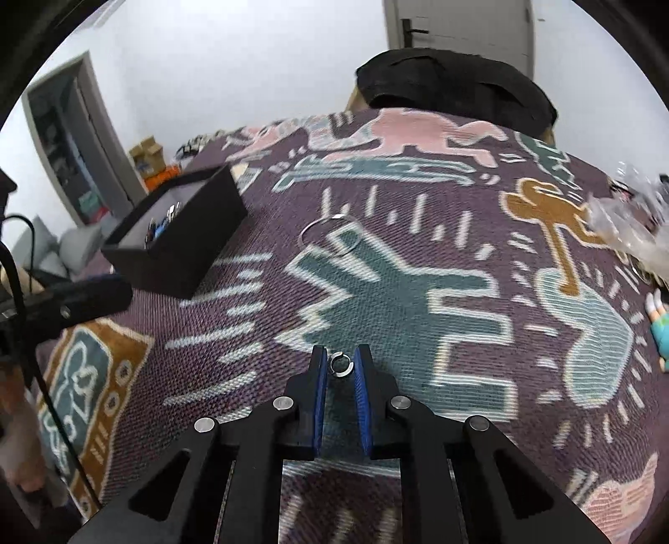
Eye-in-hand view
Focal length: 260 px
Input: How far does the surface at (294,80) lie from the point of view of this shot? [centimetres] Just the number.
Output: 122.8
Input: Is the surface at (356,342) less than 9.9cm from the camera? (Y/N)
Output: N.
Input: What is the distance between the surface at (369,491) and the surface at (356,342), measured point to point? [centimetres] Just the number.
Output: 8.2
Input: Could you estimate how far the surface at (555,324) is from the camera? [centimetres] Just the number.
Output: 12.7
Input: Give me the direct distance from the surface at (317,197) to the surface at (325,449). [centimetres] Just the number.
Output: 22.0
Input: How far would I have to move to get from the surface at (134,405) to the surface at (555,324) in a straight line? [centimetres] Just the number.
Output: 29.9
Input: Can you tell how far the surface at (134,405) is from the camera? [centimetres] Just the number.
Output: 12.7
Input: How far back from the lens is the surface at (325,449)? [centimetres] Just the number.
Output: 10.8
